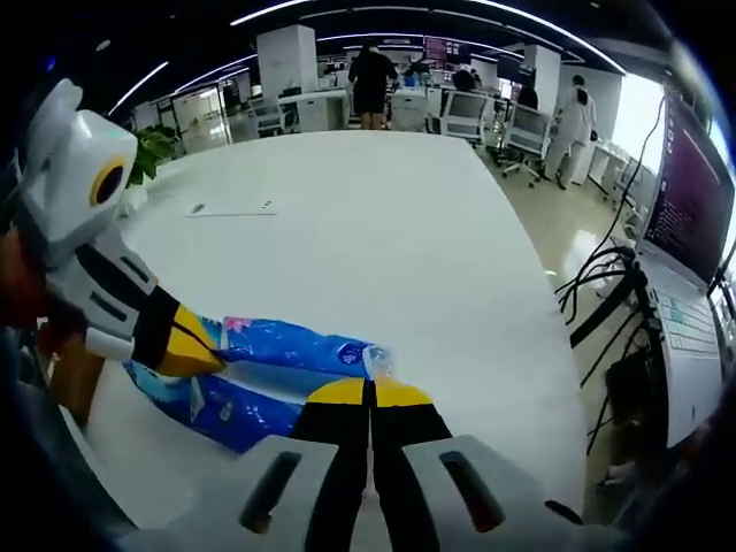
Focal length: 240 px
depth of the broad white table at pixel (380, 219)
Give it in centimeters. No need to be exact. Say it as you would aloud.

Thirty-eight centimetres.

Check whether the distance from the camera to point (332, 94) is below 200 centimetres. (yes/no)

No.

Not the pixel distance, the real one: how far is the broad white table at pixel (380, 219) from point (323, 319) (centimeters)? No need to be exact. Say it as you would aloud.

Twenty centimetres.

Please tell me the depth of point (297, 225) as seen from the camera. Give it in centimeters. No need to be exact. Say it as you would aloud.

Thirty-eight centimetres.

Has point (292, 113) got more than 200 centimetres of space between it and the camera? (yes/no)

Yes.

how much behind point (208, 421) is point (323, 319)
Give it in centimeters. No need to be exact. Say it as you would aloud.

Fifteen centimetres.

